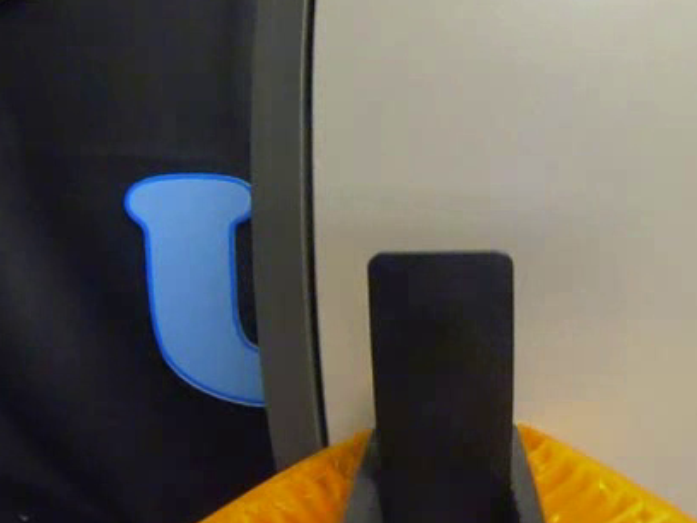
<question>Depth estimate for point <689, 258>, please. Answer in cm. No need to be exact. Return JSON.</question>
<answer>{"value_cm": 14}</answer>
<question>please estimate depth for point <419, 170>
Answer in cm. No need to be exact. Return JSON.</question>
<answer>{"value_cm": 15}</answer>
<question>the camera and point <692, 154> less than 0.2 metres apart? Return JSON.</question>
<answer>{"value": true}</answer>
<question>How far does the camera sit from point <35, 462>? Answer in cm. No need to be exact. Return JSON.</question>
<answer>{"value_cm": 67}</answer>
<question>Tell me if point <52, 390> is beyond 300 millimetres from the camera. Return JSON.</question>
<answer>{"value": true}</answer>
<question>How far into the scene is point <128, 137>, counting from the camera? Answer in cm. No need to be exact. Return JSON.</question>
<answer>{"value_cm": 68}</answer>
